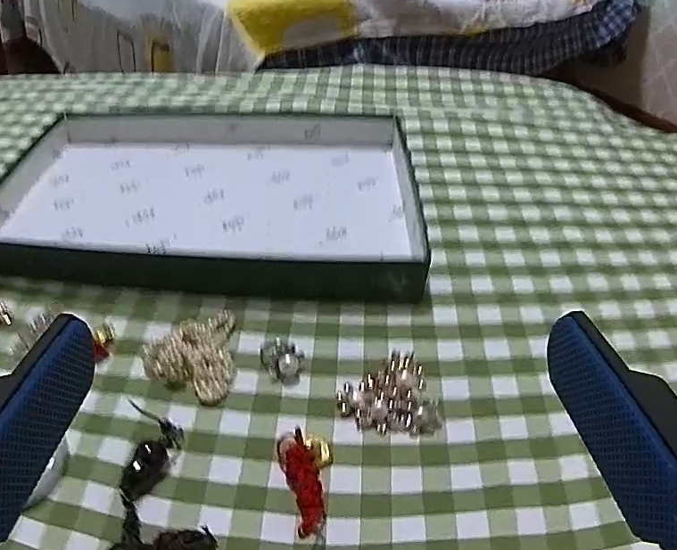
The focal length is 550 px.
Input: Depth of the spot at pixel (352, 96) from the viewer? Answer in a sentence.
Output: In camera coordinates, the spot at pixel (352, 96) has a depth of 64.2 cm.
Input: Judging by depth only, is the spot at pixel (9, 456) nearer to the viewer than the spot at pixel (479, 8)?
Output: yep
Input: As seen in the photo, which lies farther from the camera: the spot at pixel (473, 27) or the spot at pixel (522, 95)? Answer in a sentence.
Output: Of the pair the spot at pixel (473, 27) and the spot at pixel (522, 95), the one farther out is the spot at pixel (473, 27).
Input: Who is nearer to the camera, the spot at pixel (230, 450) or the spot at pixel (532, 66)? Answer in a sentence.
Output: In the comparison between the spot at pixel (230, 450) and the spot at pixel (532, 66), the closer to the camera is the spot at pixel (230, 450).
